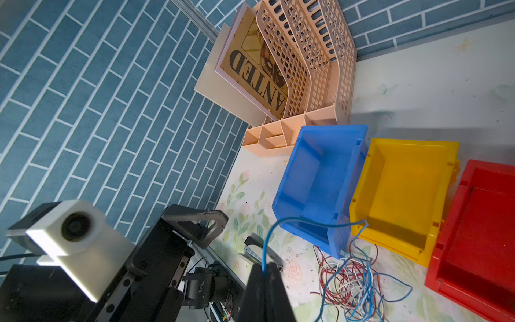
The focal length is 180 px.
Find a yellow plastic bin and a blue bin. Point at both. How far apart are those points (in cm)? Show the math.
Yellow plastic bin: pixel (410, 170), depth ~ 36.3 cm
Blue bin: pixel (320, 178), depth ~ 48.8 cm
Offset across the image ~ 13.9 cm
Depth offset = 48.8 - 36.3 = 12.5 cm
Distance = sqrt(offset across the image**2 + depth offset**2) = sqrt(13.9**2 + 12.5**2) = 18.7 cm
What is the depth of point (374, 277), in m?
0.34
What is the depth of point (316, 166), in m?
0.50
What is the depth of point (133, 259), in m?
0.16
